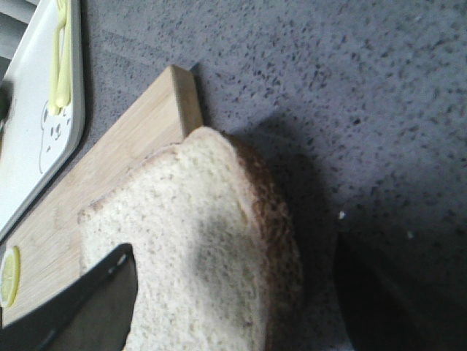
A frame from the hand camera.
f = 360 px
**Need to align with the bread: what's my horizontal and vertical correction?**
15 millimetres to the left, then 5 millimetres up.

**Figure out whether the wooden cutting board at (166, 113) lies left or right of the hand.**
Left.

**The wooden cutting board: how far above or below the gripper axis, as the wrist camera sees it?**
28 millimetres up.

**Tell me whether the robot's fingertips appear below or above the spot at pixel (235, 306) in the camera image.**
Above.

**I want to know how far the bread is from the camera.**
139 millimetres.

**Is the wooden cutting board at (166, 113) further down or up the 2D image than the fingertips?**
Up.

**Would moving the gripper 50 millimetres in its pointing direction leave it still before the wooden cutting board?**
Yes.

